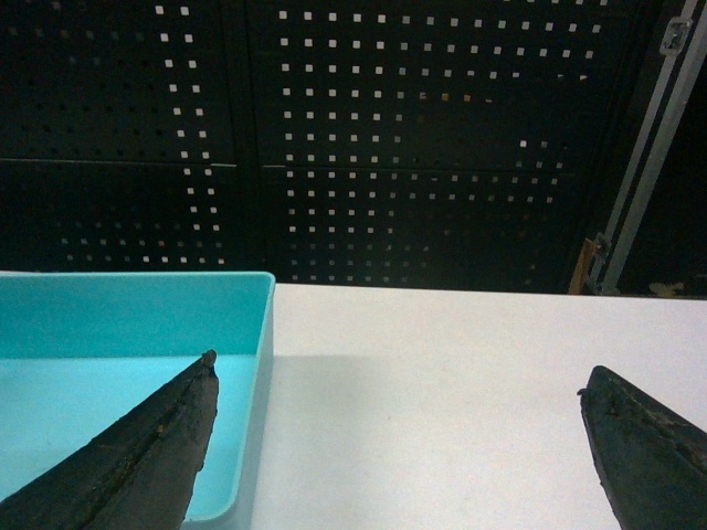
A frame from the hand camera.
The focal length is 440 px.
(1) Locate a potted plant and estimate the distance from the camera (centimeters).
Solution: No potted plant visible
(2) Find the table and give the pixel.
Solution: <463, 375>
